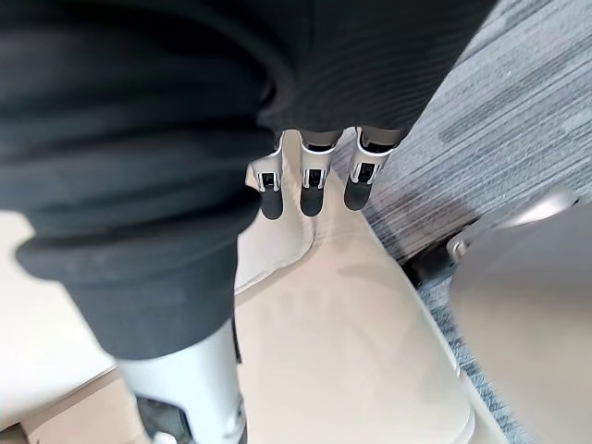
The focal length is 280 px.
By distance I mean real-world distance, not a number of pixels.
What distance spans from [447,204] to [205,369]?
1.745ft

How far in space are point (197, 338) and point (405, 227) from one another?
51.8cm

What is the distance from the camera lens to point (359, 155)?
144mm

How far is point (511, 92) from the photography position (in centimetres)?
46.7

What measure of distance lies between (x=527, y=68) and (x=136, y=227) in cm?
65.1

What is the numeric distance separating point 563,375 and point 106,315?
0.198 meters

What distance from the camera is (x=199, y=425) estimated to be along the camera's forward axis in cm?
7.1

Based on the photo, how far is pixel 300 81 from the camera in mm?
67

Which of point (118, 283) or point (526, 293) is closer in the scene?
point (118, 283)

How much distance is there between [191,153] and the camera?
51mm

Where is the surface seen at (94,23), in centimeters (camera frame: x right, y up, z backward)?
(-2.7, 2.9, -3.8)

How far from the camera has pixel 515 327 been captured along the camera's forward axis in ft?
0.521

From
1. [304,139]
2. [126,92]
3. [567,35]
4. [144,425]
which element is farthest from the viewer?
[567,35]

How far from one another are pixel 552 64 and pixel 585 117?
102mm

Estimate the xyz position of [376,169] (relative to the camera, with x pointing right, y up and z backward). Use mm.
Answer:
(48, 35, -152)

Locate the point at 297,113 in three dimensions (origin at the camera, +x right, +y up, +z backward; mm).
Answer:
(2, 33, -77)

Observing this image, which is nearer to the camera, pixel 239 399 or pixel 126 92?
pixel 126 92

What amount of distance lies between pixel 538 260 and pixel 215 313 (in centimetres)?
18.8

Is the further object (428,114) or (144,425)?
(428,114)

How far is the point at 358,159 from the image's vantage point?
0.148 m

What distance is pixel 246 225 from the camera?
64 mm

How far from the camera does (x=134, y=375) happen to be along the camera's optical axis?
0.065 metres

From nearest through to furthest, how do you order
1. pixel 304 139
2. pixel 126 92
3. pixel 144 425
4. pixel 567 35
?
pixel 126 92 → pixel 144 425 → pixel 304 139 → pixel 567 35
